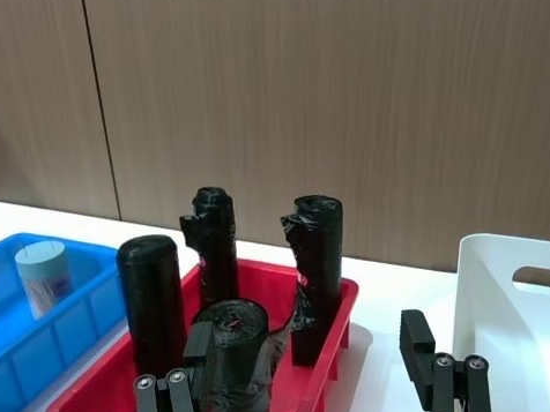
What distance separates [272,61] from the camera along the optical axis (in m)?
0.581

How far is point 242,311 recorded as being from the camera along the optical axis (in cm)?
27.6

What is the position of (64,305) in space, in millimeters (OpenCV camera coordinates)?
(-202, 95, 448)

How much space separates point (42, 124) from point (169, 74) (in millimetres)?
269

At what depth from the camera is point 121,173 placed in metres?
0.744

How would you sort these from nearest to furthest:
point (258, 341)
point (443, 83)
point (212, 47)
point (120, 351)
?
1. point (258, 341)
2. point (120, 351)
3. point (443, 83)
4. point (212, 47)

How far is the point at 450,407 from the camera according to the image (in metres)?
0.123

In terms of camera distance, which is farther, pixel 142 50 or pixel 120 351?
pixel 142 50

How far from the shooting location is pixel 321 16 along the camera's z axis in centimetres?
53.7

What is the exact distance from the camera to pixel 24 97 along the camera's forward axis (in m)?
0.752

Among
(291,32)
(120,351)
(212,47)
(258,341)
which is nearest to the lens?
(258,341)

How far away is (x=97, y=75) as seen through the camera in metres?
0.685

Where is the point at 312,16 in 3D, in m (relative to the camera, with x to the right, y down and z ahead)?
(0.046, -0.230, 0.541)

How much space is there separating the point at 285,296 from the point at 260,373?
0.238 m

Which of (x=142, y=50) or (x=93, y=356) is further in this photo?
(x=142, y=50)

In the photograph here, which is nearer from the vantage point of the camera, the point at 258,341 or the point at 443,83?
the point at 258,341

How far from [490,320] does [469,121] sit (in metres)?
0.228

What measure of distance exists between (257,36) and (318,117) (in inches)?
5.10

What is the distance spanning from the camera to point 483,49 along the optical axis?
489mm

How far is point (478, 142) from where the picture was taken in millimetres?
531

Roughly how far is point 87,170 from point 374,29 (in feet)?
1.692

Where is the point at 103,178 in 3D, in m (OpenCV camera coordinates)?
(-0.282, -0.047, 0.763)

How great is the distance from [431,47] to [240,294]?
358 mm
